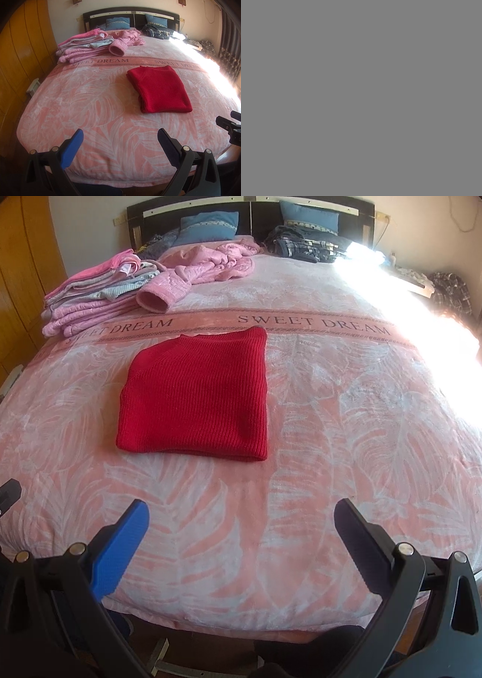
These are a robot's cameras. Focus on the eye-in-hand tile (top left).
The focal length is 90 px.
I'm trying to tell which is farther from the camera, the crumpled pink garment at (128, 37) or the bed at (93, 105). The crumpled pink garment.
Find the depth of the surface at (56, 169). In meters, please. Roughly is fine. 0.04 m.
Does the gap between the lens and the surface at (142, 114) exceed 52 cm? No.
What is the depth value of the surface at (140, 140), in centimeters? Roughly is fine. 23 cm.
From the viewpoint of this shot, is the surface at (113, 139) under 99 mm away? No.
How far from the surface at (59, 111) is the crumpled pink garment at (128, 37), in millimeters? 884 mm.
